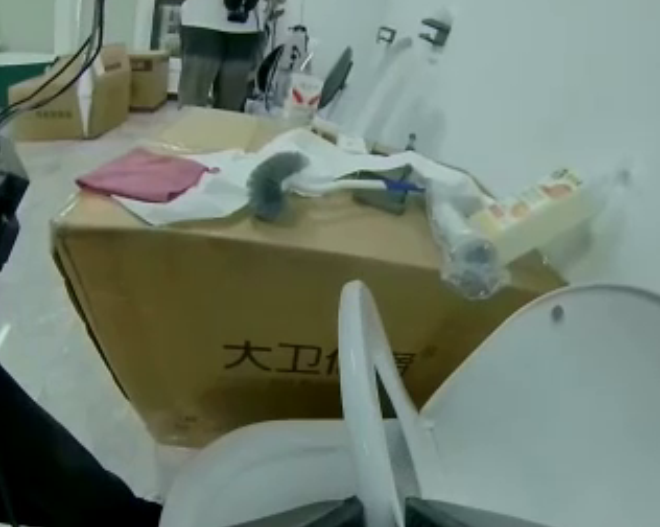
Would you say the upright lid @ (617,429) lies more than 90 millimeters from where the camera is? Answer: Yes
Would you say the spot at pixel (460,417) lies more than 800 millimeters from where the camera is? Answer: No
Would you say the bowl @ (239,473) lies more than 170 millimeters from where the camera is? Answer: Yes
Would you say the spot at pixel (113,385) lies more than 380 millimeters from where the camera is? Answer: Yes
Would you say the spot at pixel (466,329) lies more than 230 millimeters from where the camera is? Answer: Yes
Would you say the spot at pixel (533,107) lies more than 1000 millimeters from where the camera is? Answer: No
